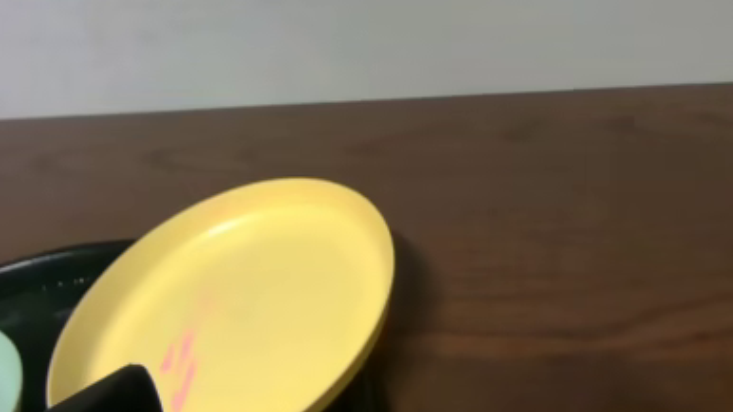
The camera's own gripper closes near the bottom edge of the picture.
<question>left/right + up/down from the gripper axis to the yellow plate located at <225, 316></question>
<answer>Go 125 millimetres left and 139 millimetres down.</answer>
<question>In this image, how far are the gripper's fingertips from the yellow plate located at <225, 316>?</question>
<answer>Looks like 280 millimetres.</answer>
